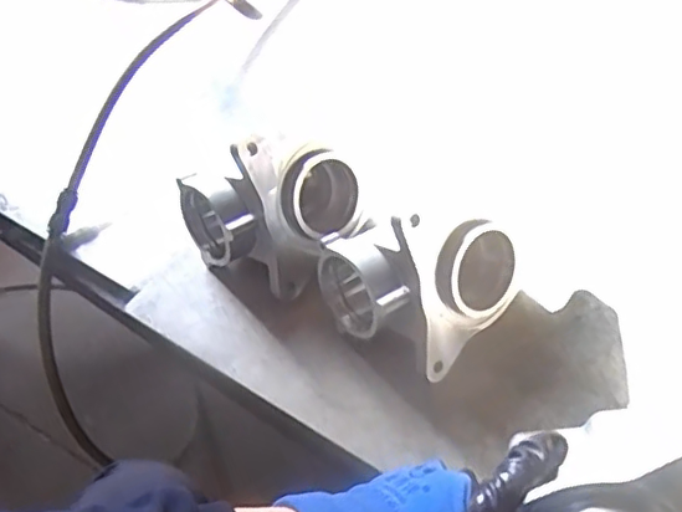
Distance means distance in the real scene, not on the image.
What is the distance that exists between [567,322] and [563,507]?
0.193 meters

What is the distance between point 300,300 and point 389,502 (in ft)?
0.749

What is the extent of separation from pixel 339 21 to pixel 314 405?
19.41 inches

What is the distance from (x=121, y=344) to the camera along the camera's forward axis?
106.3 cm

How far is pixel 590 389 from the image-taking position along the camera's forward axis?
53.3 centimetres

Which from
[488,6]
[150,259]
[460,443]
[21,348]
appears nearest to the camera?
[460,443]

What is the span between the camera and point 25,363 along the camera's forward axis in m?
1.152

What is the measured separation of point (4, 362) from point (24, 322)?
0.085 meters

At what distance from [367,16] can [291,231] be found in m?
0.380

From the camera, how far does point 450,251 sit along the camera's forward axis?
514mm

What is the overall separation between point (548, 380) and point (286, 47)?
0.482 metres

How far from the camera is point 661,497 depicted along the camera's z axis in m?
0.392

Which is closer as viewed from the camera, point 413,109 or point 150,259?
point 413,109

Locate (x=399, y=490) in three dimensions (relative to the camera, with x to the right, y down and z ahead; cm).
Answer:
(3.4, 13.8, 41.6)

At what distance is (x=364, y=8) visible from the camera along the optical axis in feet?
2.775

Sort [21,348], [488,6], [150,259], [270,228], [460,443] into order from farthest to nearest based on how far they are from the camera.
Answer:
[21,348] → [150,259] → [488,6] → [270,228] → [460,443]

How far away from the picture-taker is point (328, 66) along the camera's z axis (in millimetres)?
847

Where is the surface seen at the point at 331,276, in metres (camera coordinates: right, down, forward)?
(-0.008, 0.016, 0.551)

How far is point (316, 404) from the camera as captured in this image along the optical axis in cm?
54.0

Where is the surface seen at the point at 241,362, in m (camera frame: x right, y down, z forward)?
(-0.079, 0.085, 0.564)

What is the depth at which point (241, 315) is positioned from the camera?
587mm
